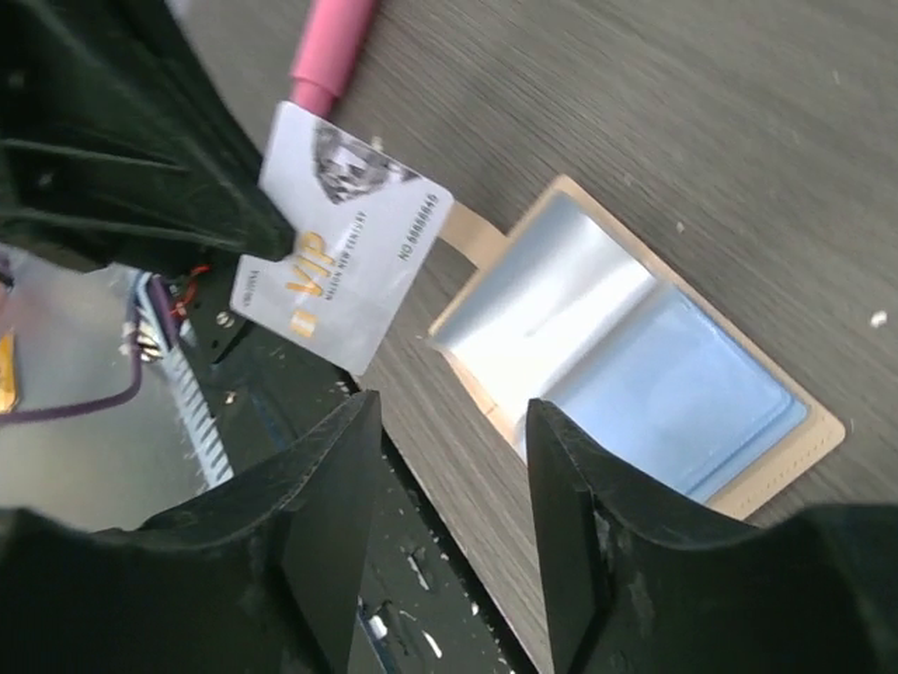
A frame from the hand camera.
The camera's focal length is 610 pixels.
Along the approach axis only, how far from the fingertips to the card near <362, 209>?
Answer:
0.061 m
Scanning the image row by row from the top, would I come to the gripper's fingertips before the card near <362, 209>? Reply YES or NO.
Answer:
NO
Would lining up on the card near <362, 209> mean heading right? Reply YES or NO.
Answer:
NO
